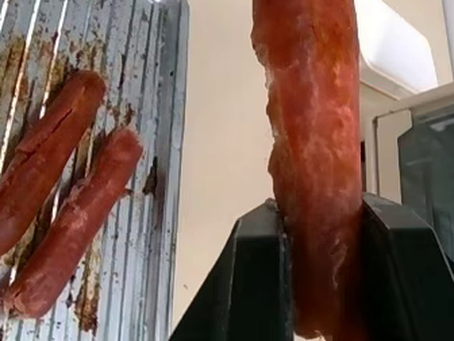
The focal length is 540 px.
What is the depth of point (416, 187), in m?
0.41
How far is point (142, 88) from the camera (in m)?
0.28
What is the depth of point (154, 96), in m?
0.28
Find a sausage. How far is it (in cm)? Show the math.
Position in the image: (42, 154)
Opposite edges: (16, 150), (59, 175)
Apparent size = √((59 − 16)² + (175 − 150)²) = 50 px
True size ≈ 1.8 cm
Depth = focal length × true size ÷ apparent size = 540 × 1.8 ÷ 50 = 19.4 cm
